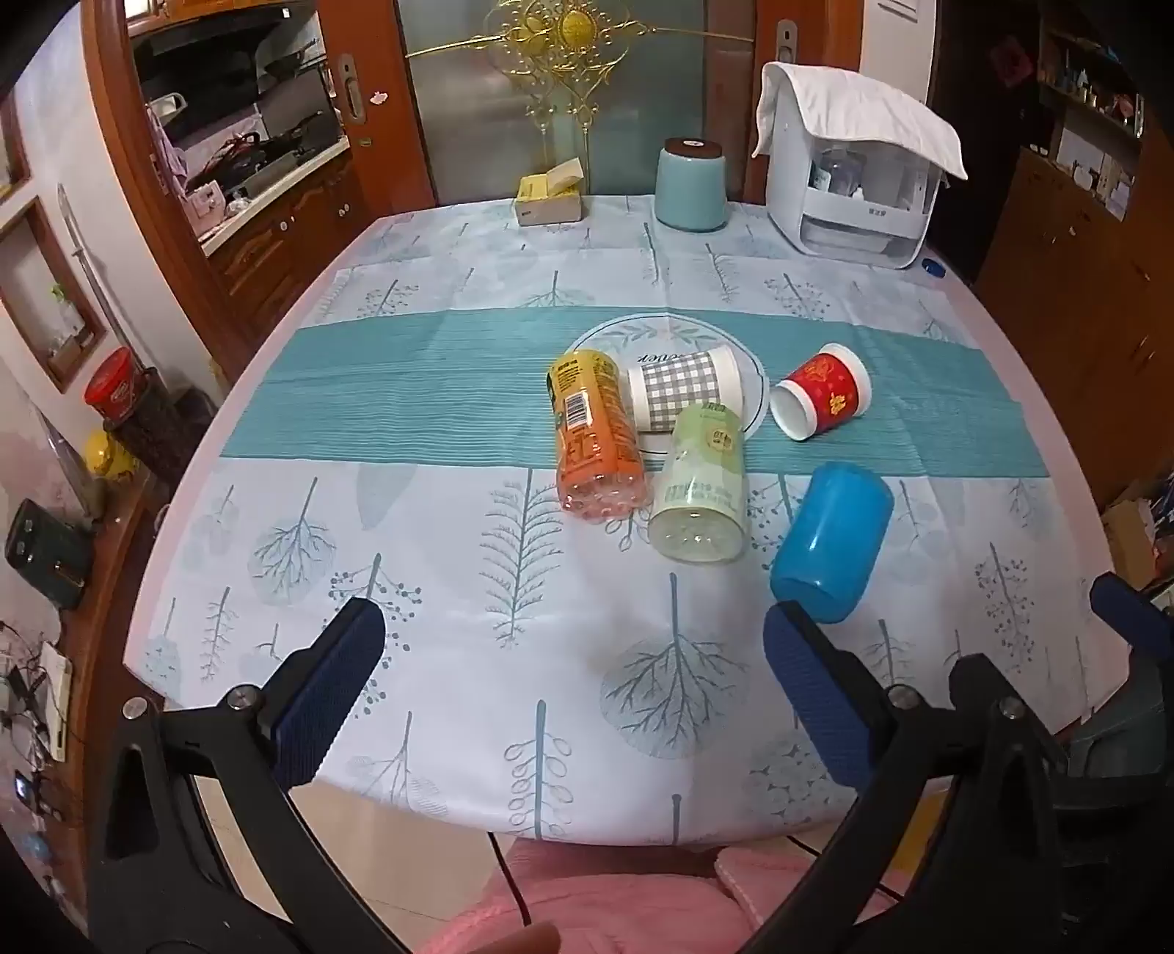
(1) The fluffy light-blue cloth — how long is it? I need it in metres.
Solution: No fluffy light-blue cloth in view
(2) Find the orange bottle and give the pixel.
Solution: (x=595, y=441)
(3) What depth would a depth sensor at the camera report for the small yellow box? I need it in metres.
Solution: Approximately 0.640 m
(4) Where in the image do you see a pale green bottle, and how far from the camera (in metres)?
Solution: (x=701, y=489), 0.277 m
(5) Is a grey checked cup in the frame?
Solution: Yep
